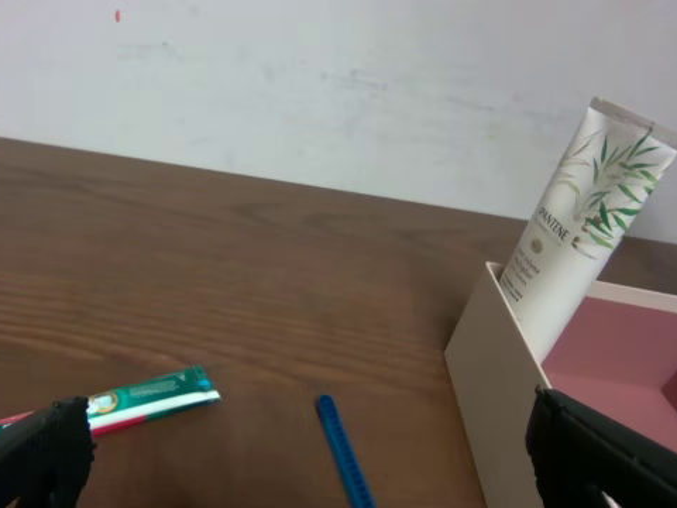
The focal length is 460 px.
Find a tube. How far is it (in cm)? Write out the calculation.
Location: (622, 148)
Opposite edges: (513, 314), (641, 117)
Apparent size = √((641 − 513)² + (314 − 117)²) = 235 px
Actual size ≈ 12.7 cm
Depth = focal length × actual size / apparent size = 460 × 12.7 / 235 = 24.9 cm
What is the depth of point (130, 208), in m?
0.483
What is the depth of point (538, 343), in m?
0.287
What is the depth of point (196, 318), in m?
0.358
